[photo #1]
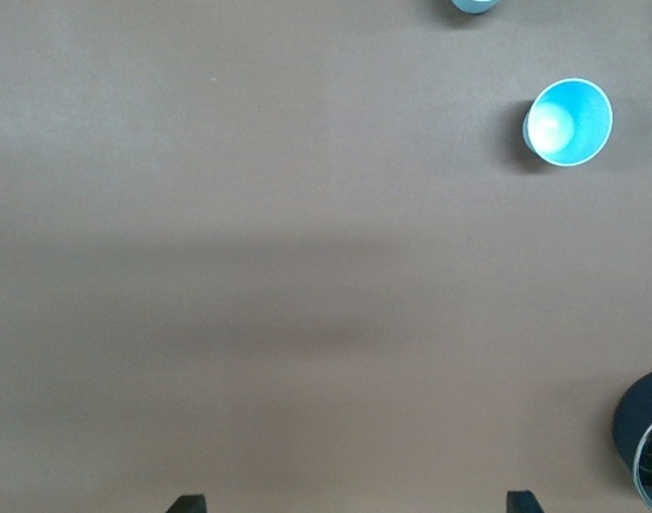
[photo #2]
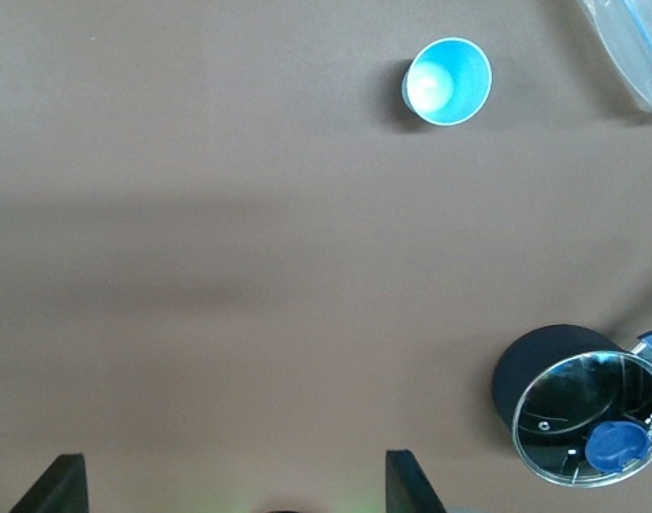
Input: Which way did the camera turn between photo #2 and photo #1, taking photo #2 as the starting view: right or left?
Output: left
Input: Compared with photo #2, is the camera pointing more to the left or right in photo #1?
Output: left
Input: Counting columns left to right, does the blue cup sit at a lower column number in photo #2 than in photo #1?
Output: yes
